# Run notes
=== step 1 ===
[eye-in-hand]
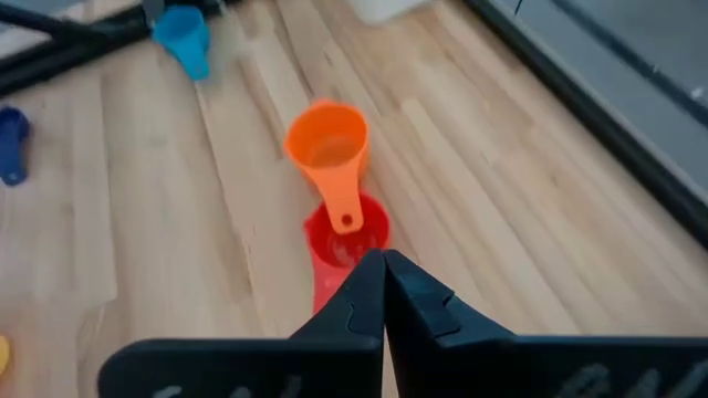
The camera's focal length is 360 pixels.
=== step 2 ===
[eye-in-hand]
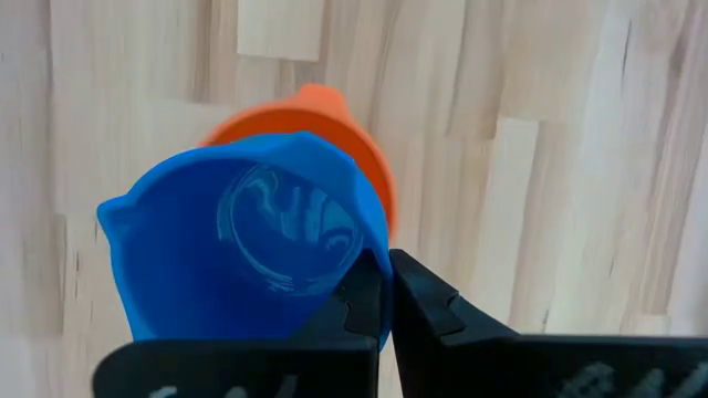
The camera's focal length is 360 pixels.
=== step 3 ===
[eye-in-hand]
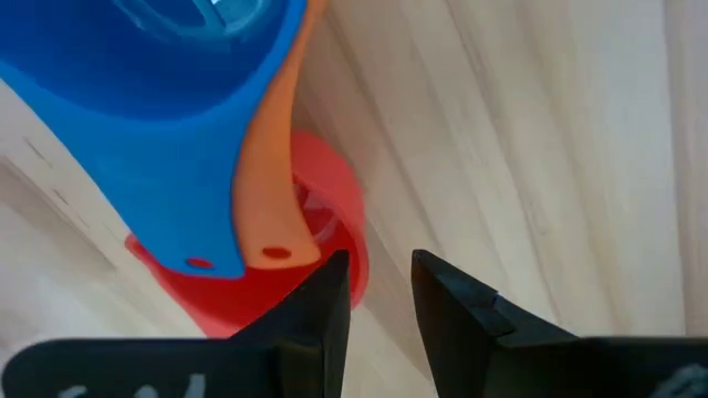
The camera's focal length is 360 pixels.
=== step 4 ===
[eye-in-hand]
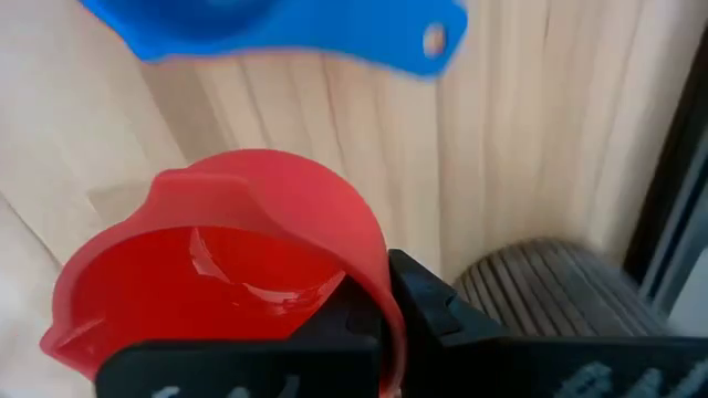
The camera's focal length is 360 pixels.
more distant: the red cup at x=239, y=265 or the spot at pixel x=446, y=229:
The spot at pixel x=446, y=229
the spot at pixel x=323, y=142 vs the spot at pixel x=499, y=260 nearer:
The spot at pixel x=323, y=142
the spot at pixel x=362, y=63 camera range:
17.7 centimetres
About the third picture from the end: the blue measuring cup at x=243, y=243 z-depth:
13.2 centimetres
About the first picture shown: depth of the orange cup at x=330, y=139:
40.8 centimetres
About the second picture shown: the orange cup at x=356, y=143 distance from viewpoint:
18.7 centimetres
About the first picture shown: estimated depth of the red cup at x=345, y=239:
33.2 centimetres
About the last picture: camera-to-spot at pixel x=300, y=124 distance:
19.3 centimetres
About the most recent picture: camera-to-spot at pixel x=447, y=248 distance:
24.6 centimetres
